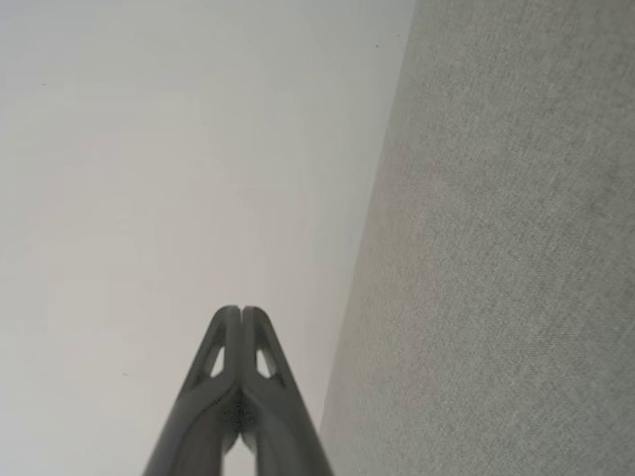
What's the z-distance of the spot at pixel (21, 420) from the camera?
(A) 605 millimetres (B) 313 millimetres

(A)

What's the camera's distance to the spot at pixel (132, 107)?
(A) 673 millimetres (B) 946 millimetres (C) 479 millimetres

(C)

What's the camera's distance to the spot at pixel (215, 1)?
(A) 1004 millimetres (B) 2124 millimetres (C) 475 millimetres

(C)

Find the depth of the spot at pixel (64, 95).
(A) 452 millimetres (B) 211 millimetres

(A)

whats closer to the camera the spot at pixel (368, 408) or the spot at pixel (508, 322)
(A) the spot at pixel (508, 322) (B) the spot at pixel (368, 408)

(A)

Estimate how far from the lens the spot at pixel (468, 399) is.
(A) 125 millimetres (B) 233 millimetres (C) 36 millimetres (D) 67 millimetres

(B)

